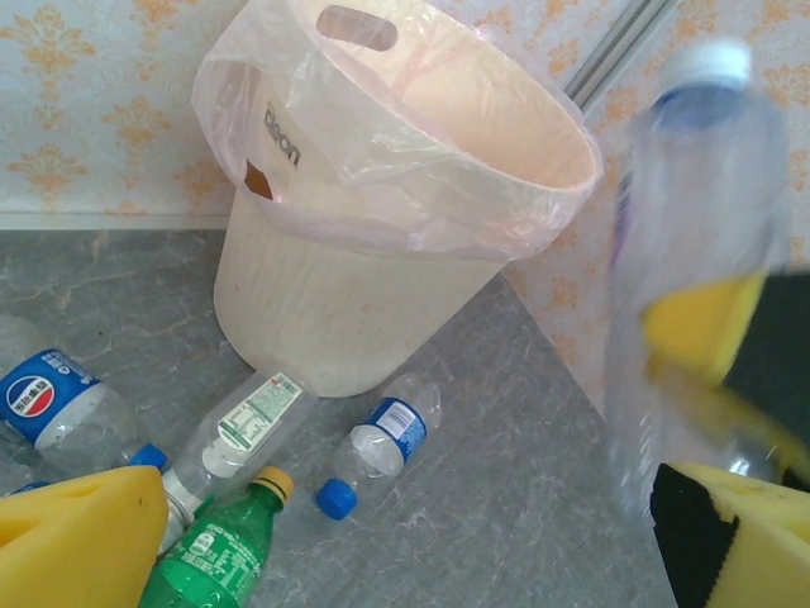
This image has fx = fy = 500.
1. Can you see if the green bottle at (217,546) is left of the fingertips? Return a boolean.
True
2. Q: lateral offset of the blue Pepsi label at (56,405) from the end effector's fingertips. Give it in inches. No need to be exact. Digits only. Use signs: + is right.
-9
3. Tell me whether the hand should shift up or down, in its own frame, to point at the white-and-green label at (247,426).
down
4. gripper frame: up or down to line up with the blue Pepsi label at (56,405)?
down
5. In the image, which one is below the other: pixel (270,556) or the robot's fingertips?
Pixel (270,556)
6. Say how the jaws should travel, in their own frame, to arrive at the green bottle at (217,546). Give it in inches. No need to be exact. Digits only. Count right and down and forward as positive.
(-5, 8, 6)
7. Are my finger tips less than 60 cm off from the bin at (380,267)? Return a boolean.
True
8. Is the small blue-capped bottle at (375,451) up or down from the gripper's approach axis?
down
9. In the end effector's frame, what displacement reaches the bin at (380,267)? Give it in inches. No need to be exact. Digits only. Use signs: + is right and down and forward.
(-1, 2, 10)
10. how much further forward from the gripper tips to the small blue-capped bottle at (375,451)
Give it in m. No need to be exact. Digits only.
0.26
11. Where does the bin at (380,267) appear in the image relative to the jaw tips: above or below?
Above
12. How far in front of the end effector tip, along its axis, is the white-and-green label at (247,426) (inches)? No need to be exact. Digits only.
9
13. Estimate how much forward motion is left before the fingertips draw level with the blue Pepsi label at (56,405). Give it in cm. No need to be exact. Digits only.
19
